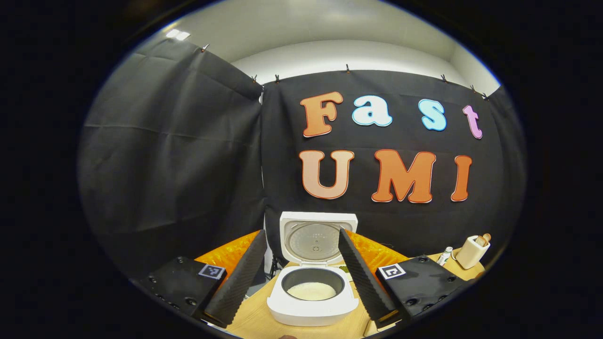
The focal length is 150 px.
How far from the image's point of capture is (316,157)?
2.957 ft

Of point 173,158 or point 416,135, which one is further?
point 416,135

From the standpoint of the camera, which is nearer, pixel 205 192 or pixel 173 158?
pixel 173 158

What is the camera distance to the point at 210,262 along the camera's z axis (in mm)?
75

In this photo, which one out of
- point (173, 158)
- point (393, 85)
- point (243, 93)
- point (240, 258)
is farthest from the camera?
point (243, 93)

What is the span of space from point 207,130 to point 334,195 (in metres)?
0.793

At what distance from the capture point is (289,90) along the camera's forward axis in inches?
39.61

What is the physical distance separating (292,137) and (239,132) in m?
0.355

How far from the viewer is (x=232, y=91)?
29.68 inches

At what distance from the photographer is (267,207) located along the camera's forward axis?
1.045m

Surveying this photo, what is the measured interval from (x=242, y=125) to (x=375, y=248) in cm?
98.0

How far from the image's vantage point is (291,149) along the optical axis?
1014 mm

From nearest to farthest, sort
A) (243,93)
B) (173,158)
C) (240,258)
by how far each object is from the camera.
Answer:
(240,258) < (173,158) < (243,93)

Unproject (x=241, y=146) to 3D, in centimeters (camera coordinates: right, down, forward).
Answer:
(-36.7, -16.9, 87.3)

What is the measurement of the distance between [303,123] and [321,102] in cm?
20.2

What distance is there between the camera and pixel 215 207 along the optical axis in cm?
65.5

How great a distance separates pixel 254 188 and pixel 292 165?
312mm

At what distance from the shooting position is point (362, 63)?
2.590ft

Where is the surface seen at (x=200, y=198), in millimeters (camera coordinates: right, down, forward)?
(-463, 148, 575)

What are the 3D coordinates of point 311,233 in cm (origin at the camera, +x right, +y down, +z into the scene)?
(3.4, 22.7, 43.9)

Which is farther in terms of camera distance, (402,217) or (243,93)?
(243,93)

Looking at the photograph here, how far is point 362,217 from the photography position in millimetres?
761

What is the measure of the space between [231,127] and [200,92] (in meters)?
0.312
